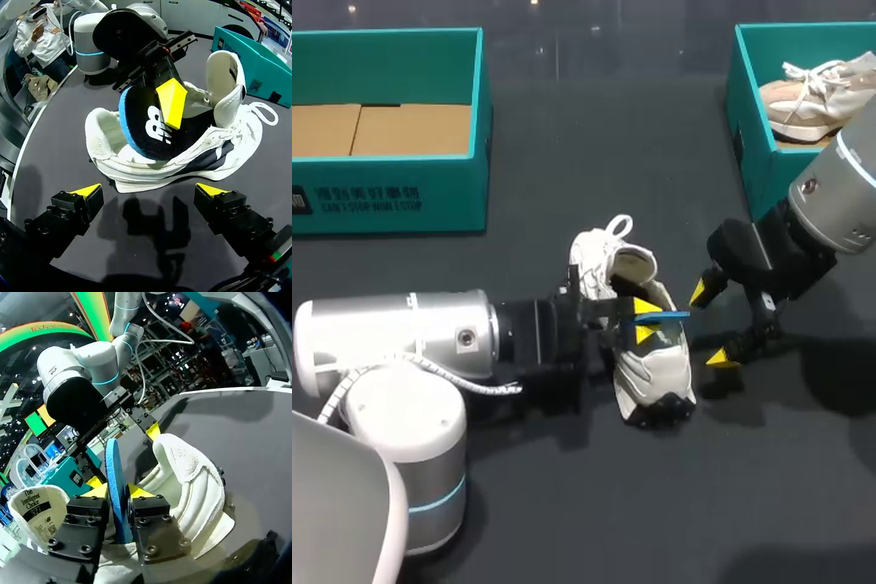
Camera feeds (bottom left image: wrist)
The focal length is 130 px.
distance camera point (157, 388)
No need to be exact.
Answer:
216 cm
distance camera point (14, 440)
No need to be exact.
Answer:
454 cm
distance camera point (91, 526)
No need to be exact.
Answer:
6 cm
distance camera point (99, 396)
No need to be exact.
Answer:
17 cm
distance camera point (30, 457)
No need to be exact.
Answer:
361 cm
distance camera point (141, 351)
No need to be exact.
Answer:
190 cm
